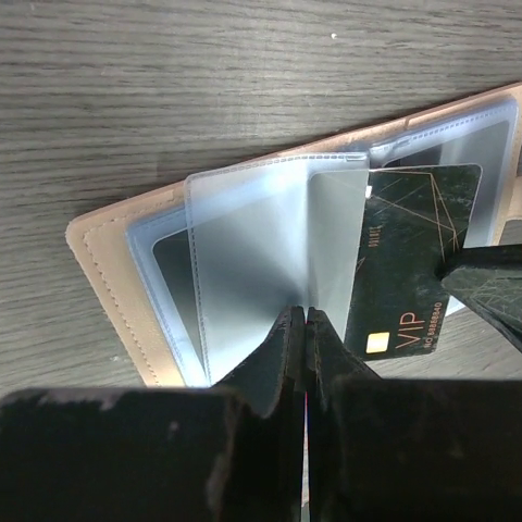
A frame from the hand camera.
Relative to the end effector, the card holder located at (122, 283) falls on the left.
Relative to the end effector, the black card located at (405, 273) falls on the right.
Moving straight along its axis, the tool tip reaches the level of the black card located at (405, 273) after 1.2 cm.
